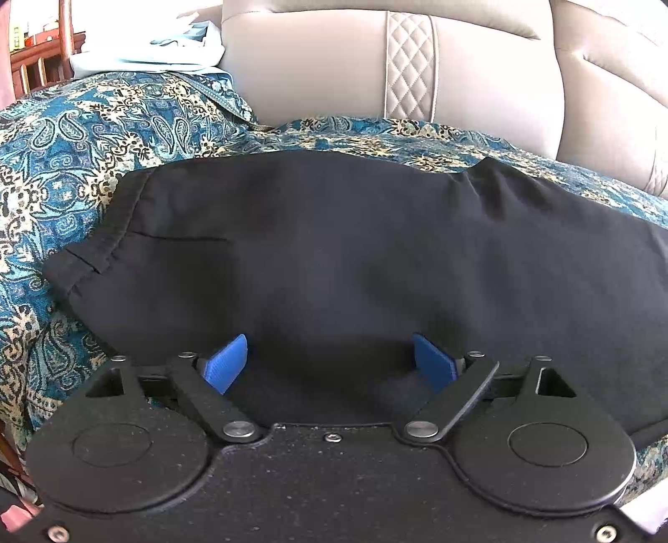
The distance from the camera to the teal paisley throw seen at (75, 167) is 8.7 inches.
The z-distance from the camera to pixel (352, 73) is 18.1 inches.
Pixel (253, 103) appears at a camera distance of 20.0 inches.
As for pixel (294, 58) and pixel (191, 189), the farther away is pixel (294, 58).
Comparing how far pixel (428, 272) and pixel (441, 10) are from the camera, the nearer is pixel (428, 272).
